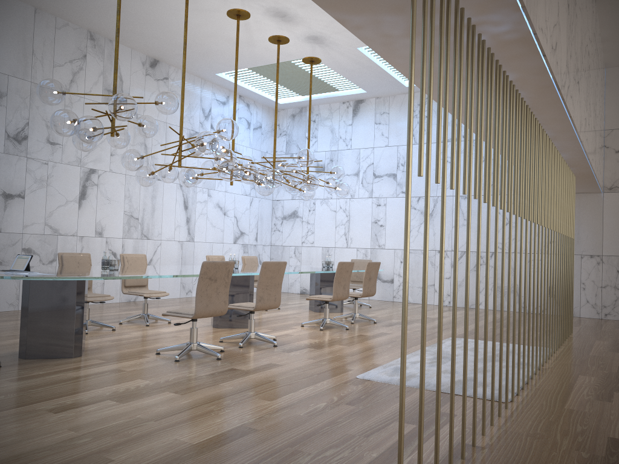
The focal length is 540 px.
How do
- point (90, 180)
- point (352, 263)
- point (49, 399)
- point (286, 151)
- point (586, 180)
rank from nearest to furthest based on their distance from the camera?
point (49, 399) → point (352, 263) → point (586, 180) → point (90, 180) → point (286, 151)

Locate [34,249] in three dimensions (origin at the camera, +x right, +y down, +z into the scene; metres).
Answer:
(-4.57, 0.30, 8.91)

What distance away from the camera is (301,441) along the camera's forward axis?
10.4 feet

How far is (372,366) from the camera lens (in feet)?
17.6

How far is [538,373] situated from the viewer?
5.29m

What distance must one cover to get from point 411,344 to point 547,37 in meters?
4.12

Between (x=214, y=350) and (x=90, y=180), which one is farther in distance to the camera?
(x=90, y=180)

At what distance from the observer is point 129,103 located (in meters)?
5.37

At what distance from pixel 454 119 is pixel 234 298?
5.38 metres

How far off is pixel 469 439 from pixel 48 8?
917 cm

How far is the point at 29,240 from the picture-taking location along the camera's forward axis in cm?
883

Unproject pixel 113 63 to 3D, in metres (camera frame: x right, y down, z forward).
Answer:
(-3.74, -3.21, 10.21)

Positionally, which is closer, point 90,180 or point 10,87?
point 10,87

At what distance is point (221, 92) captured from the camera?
12893 mm

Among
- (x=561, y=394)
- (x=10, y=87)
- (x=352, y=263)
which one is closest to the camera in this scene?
(x=561, y=394)

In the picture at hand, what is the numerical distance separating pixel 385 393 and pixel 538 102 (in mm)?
2834

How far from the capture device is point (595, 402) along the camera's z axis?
4292mm

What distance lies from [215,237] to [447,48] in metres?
10.6

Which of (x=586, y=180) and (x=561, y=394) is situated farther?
(x=586, y=180)

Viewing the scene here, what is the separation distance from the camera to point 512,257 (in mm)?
11453

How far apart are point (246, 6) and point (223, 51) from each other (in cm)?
212

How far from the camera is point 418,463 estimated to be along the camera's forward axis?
7.76ft

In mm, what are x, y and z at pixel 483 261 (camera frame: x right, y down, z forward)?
(3826, 643, 11760)
